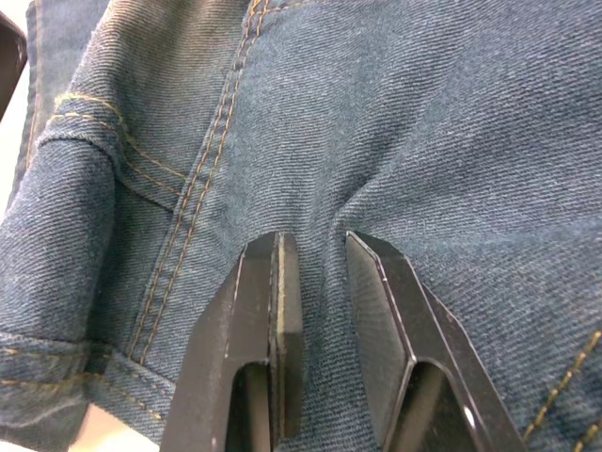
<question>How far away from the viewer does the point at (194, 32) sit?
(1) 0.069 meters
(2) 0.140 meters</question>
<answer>2</answer>
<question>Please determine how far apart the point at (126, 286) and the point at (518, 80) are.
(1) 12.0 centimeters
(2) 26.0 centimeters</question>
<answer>1</answer>
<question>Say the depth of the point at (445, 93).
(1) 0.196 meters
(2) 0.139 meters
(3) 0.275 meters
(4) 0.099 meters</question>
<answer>4</answer>
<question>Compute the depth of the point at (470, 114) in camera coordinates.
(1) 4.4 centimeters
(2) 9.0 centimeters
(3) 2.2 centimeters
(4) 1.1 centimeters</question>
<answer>2</answer>
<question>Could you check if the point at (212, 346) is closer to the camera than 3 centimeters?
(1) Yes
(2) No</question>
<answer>2</answer>
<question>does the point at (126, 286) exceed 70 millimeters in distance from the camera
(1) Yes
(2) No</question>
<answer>1</answer>
